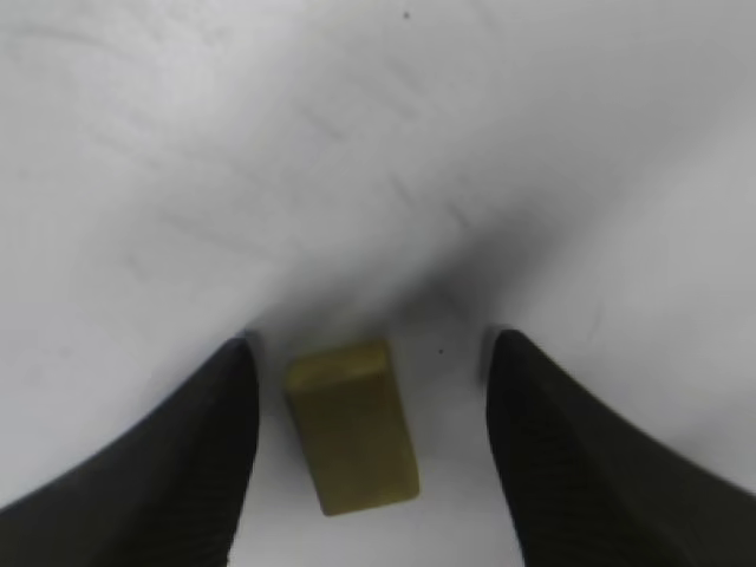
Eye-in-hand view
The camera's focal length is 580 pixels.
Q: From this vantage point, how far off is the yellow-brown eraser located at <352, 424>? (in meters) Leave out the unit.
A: 0.116
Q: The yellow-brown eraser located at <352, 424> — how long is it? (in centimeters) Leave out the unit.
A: 3.5
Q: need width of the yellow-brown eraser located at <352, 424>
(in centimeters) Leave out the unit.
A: 2.2
